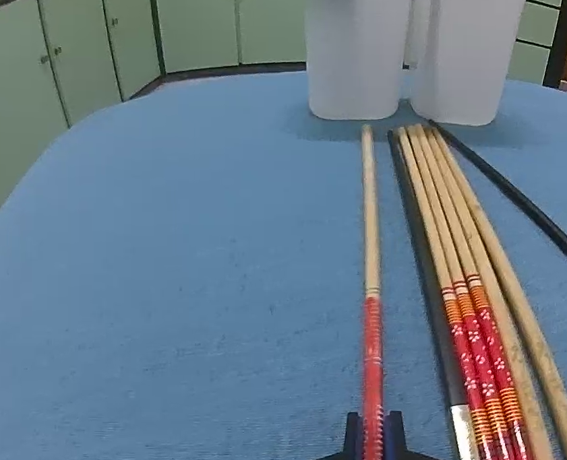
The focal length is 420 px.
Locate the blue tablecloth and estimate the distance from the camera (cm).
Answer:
[137,298], 17.2 cm

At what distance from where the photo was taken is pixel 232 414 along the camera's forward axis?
0.125m

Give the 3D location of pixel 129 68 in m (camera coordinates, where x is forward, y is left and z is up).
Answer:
(1.863, 0.789, 0.828)

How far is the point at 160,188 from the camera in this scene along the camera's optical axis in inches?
9.48

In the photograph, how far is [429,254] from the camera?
0.559 ft

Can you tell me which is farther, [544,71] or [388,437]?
[544,71]

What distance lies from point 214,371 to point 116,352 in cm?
4.4

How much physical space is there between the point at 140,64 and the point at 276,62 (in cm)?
70.6

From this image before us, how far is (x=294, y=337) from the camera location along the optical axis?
14.6 cm

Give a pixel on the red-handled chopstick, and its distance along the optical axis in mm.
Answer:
(371, 238), 180 mm

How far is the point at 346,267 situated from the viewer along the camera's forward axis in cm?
17.2

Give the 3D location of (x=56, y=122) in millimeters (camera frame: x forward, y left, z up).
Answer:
(1396, 886, 453)

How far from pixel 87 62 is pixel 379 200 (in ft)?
5.740

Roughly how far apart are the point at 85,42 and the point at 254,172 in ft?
5.560

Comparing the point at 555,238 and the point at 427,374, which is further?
the point at 555,238

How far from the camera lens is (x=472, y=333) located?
134 millimetres

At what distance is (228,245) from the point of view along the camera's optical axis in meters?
0.192

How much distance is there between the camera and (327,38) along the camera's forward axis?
0.251 metres

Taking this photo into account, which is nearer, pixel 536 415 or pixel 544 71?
pixel 536 415
